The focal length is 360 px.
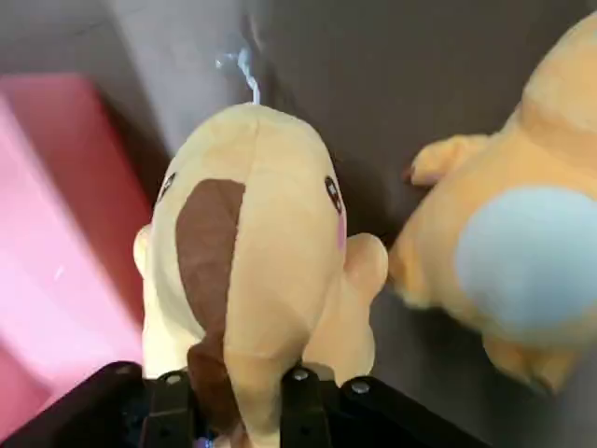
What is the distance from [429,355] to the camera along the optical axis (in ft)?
1.28

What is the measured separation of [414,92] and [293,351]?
0.700 feet

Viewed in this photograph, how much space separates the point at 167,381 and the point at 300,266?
0.06 meters

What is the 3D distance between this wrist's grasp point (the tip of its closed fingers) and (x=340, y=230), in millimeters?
57

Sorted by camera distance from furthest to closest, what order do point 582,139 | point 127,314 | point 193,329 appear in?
1. point 127,314
2. point 582,139
3. point 193,329

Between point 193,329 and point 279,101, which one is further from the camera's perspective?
point 279,101

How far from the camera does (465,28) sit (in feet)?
0.78

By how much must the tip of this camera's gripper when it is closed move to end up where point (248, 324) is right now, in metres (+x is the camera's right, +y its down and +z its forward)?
(-0.008, -0.020, -0.041)

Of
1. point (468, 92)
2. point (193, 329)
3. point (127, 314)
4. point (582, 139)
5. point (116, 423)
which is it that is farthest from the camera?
point (468, 92)

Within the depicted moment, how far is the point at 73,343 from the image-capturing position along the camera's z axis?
0.38m

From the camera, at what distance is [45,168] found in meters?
0.18

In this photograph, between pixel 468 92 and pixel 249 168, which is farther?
pixel 468 92

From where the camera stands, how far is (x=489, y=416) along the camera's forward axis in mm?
448

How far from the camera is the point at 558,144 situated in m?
0.20

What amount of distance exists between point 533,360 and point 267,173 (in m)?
0.22

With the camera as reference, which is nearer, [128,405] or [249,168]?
[128,405]

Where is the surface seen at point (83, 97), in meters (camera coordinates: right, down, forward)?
(-0.145, -0.088, 0.240)

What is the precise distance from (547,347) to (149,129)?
30.9 cm

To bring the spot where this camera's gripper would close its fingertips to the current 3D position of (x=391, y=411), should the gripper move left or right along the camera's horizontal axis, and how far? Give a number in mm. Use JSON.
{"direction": "right", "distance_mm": 32}

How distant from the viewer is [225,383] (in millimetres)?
104

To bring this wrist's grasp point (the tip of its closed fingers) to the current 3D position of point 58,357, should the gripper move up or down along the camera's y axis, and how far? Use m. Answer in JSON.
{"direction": "down", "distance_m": 0.088}

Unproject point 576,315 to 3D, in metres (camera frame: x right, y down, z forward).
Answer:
(0.158, 0.049, 0.205)

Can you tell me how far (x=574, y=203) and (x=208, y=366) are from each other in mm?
208

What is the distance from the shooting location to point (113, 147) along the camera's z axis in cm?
26.3

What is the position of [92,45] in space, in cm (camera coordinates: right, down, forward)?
(-13.9, -12.3, 24.0)

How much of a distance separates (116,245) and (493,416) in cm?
47.6

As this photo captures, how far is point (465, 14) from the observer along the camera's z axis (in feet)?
0.77
